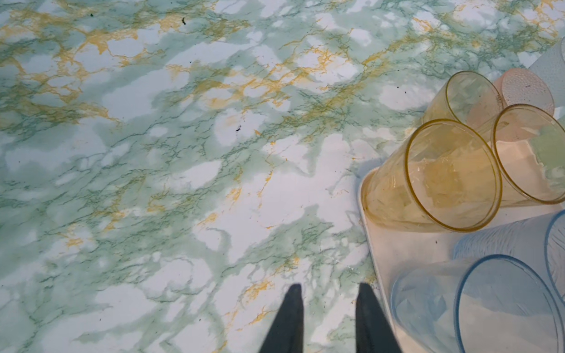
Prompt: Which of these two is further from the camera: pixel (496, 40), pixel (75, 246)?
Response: pixel (496, 40)

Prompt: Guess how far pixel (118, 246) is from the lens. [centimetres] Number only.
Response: 33.7

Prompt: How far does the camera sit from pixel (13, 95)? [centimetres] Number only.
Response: 36.2

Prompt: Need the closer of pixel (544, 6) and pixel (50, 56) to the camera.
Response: pixel (50, 56)

